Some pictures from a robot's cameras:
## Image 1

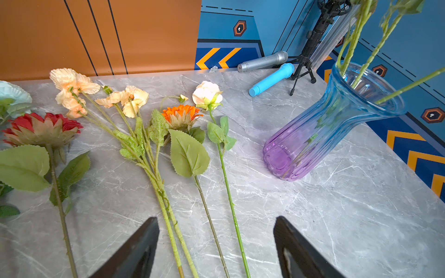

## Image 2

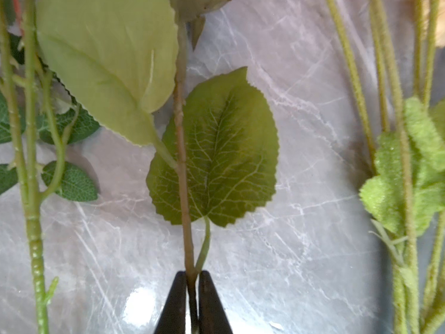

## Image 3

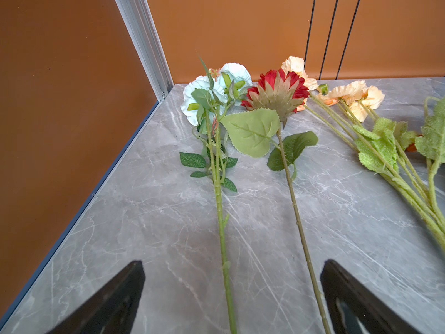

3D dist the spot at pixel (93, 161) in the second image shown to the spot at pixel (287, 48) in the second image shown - 13.7 centimetres
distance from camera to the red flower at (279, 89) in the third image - 25.3 centimetres
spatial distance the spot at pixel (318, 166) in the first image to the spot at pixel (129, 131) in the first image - 46.0 centimetres
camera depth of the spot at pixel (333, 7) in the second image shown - 13.0 centimetres
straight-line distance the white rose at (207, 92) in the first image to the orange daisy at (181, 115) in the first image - 11.1 centimetres
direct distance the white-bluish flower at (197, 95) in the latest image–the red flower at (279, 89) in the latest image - 12.5 centimetres
